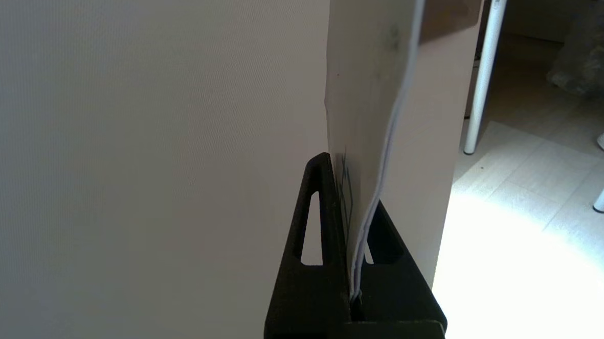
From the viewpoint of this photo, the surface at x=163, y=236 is 0.297 m away.
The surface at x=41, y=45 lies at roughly 0.184 m from the camera.
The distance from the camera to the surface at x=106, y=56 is 0.201 m.
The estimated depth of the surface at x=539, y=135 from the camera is 1.424 m.
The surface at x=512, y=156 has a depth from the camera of 1.358 m.
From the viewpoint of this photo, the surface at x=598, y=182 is 1.199 m away.
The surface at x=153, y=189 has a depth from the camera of 0.265 m.
